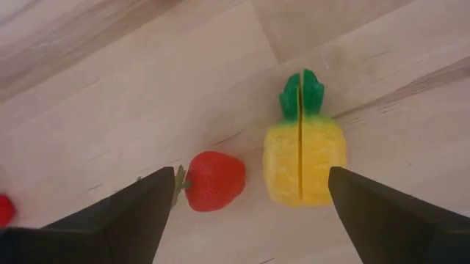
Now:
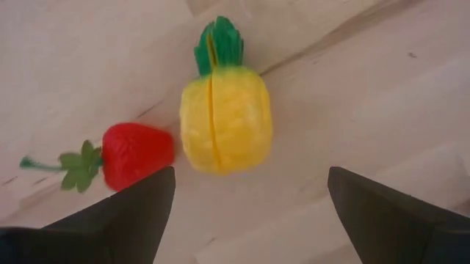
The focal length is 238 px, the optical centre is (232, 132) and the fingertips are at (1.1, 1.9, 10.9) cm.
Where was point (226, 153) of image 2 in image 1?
[308, 191]
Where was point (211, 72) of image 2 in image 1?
[299, 119]
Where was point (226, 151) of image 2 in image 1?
[309, 189]
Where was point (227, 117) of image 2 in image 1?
[314, 160]
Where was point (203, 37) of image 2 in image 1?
[292, 88]
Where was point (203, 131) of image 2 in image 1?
[291, 171]
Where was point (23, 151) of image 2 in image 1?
[111, 164]
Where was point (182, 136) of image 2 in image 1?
[267, 170]
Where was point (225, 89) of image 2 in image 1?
[313, 136]
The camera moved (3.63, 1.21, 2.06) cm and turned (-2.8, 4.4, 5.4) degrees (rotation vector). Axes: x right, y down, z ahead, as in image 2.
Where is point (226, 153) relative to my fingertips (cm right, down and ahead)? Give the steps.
In image 1: (308, 191)
Lens distortion: small
Without the rotation = (308, 191) rotated by (2.8, -4.4, -5.4) degrees = (292, 171)
Disparity in x = 292 - 226 = 66 px
Pixels from centre = 292 - 232 = 60 px
Depth = (focal length * move right - pixels from centre * move ahead) / disparity = (238 * 3.63 - 60 * 2.06) / 66 = (863.94 - 123.6) / 66 = 740.34 / 66 = 11.2 cm
Right of the camera = (x - centre x) * depth / focal length = (226 - 232) * 11.2 / 238 = -0.3 cm
Down from the camera = (y - centre y) * depth / focal length = (153 - 132) * 11.2 / 238 = 1.0 cm
Offset = (right, down, depth) - fingertips = (-0.3, 1.0, 11.2) - (1.1, 1.9, 10.9) = (-1.4, -0.9, 0.3) cm
Would closing now pinch that exact spot? maybe
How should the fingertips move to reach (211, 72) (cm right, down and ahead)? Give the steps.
In image 1: (299, 119)
Lens distortion: small
Without the rotation = (299, 119) rotated by (2.8, -4.4, -5.4) degrees = (278, 102)
Disparity in x = 278 - 211 = 67 px
Pixels from centre = 278 - 232 = 46 px
Depth = (focal length * move right - pixels from centre * move ahead) / disparity = (238 * 3.63 - 46 * 2.06) / 67 = (863.94 - 94.76) / 67 = 769.18 / 67 = 11.5 cm
Right of the camera = (x - centre x) * depth / focal length = (211 - 232) * 11.5 / 238 = -1.0 cm
Down from the camera = (y - centre y) * depth / focal length = (72 - 132) * 11.5 / 238 = -2.9 cm
Offset = (right, down, depth) - fingertips = (-1.0, -2.9, 11.5) - (1.1, 1.9, 10.9) = (-2.1, -4.8, 0.6) cm
Would closing now pinch that exact spot? no
